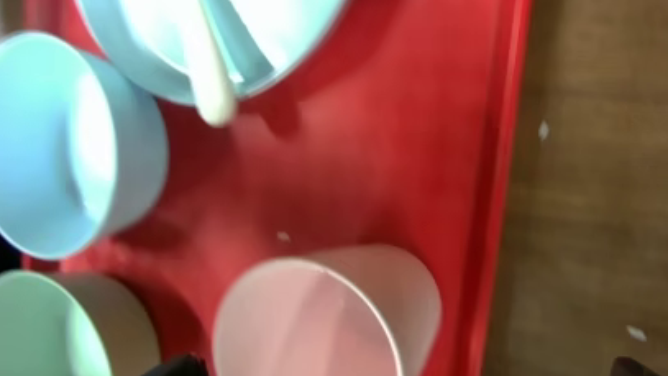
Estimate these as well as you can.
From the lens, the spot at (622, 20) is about 0.203 m away.
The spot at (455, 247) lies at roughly 0.243 m from the camera.
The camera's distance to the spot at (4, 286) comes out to 0.329 m.
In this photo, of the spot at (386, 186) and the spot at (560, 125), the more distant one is the spot at (386, 186).
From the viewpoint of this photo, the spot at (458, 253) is 0.243 m away.
